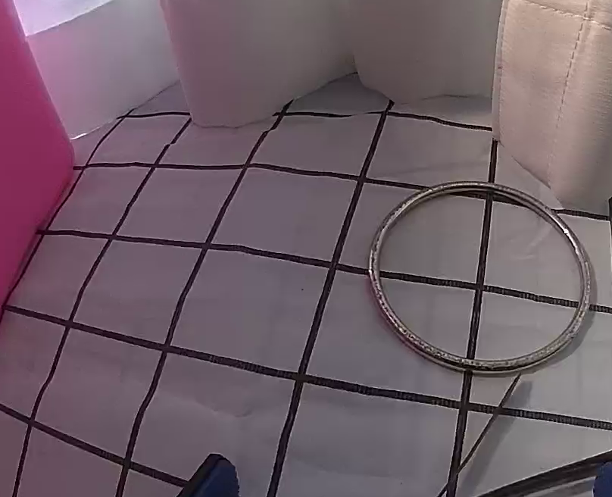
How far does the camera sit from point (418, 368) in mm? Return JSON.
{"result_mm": 126}

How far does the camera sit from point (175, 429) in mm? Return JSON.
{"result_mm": 129}

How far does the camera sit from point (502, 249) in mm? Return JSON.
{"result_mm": 145}

